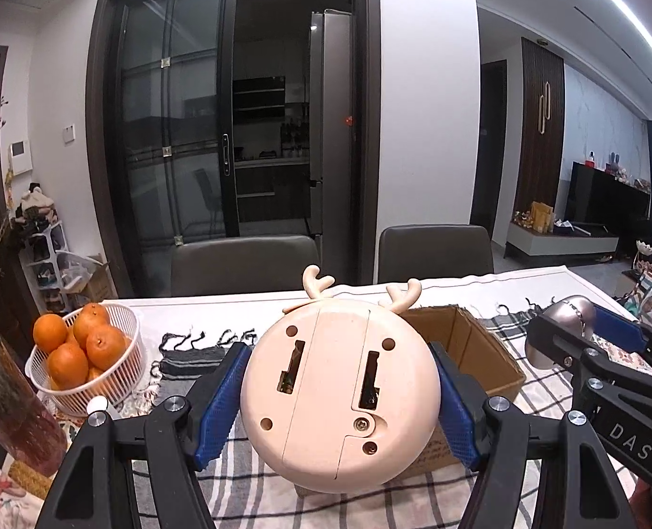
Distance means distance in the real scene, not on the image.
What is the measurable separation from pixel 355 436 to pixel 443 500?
295mm

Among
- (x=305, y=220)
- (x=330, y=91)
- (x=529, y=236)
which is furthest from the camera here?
(x=305, y=220)

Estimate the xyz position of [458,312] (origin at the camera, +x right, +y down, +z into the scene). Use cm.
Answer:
(16.7, 6.1, 34.0)

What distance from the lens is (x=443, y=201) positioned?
1.508 metres

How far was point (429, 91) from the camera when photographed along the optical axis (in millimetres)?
1236

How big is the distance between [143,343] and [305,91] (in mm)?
3285

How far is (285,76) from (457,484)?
360.0cm

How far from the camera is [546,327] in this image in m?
0.116

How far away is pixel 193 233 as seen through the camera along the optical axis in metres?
1.521

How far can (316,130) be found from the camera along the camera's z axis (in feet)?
4.947

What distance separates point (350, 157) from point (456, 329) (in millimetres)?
1405

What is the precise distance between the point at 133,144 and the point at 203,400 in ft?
5.562

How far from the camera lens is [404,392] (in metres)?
0.081

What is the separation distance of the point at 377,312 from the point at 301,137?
11.830 ft

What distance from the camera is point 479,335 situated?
30.2 cm

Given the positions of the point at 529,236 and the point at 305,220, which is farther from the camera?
the point at 305,220

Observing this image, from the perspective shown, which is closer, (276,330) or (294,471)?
(294,471)

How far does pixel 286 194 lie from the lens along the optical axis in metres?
3.269

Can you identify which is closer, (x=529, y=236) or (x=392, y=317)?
(x=392, y=317)

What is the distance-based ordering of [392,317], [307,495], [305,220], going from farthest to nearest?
[305,220]
[307,495]
[392,317]

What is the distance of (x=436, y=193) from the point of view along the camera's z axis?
1485 millimetres

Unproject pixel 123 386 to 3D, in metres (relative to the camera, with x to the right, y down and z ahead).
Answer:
(-0.323, 0.190, 0.350)

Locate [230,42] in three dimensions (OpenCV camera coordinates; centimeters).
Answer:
(-48.4, -110.6, 108.5)
